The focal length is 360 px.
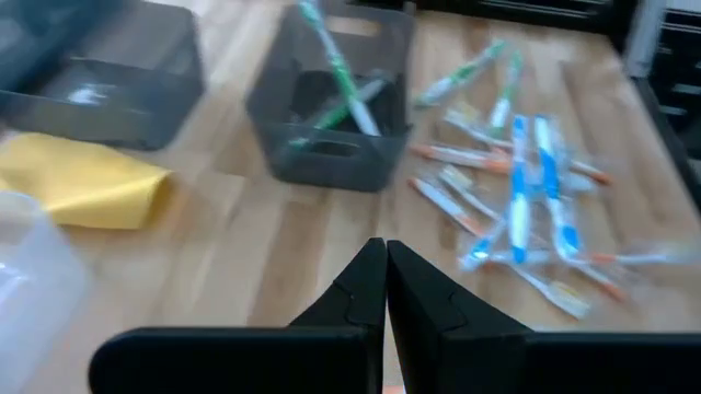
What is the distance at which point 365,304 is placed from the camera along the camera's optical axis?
0.066m

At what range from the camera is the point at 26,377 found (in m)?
0.236

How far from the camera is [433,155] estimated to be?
370 mm

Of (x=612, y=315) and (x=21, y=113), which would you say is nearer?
(x=612, y=315)

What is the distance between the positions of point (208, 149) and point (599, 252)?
0.388 metres

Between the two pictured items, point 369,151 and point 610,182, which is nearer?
point 369,151

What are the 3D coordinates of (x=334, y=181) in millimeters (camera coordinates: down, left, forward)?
(-18, 17, 333)

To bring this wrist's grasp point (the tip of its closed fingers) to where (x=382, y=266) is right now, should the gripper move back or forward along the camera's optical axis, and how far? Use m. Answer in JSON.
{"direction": "back", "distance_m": 0.025}

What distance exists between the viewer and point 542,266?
30.3cm

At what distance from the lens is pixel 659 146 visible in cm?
40.8

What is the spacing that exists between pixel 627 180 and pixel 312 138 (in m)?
0.335

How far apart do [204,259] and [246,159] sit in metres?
0.114

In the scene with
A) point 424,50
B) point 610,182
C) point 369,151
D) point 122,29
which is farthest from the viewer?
point 424,50

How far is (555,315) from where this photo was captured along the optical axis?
28.2 centimetres

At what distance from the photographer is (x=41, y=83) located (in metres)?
0.398

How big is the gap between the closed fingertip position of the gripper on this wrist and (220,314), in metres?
0.206

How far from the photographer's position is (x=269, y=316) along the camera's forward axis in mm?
270

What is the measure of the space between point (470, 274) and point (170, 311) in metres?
0.241

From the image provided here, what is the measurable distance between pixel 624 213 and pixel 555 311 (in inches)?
5.64

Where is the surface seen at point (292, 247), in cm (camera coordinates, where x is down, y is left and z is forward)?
(4.1, 5.2, 30.5)

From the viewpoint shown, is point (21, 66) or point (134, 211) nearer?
point (134, 211)

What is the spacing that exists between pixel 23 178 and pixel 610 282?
529mm

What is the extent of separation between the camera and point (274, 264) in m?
0.295

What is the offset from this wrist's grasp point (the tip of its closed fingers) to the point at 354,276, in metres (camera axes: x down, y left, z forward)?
(-0.002, 0.010, -0.031)

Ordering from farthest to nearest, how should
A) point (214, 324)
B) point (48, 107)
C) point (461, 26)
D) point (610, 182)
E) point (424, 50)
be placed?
point (461, 26) → point (424, 50) → point (610, 182) → point (48, 107) → point (214, 324)

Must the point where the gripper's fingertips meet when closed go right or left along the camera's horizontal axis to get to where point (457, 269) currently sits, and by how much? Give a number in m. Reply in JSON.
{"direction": "right", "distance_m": 0.078}

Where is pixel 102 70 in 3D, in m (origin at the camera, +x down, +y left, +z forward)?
(-0.155, 0.301, 0.421)
